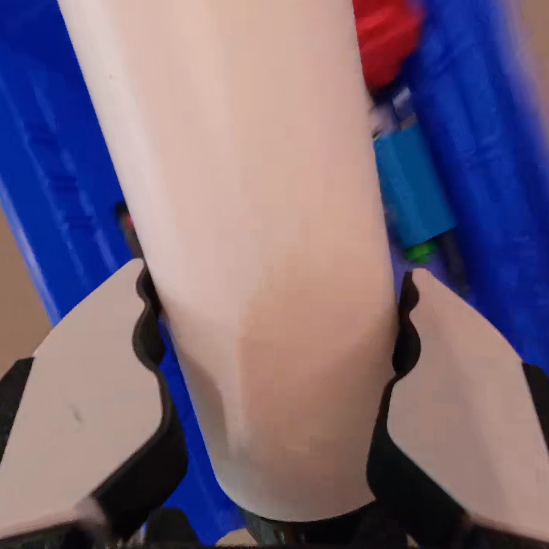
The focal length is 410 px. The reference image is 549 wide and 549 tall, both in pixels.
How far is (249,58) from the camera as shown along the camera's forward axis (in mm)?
84

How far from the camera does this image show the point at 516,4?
24.5 cm

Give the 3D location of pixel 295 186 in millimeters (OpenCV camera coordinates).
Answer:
(4, -19, 91)

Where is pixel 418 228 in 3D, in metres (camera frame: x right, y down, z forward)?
(0.077, -0.024, 0.221)

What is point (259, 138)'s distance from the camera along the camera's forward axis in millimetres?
88

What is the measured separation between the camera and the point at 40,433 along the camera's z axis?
0.230 feet

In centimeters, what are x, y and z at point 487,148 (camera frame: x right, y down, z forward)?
(9.5, -5.6, 18.6)

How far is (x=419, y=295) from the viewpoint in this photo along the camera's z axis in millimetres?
107

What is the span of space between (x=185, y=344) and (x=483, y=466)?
0.07 metres

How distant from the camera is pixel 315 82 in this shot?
8.9cm

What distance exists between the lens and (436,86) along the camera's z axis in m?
0.21

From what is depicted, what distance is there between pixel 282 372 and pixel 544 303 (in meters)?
0.15

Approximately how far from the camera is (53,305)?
0.18 metres

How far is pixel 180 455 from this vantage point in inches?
2.99

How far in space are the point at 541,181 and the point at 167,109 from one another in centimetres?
14.5
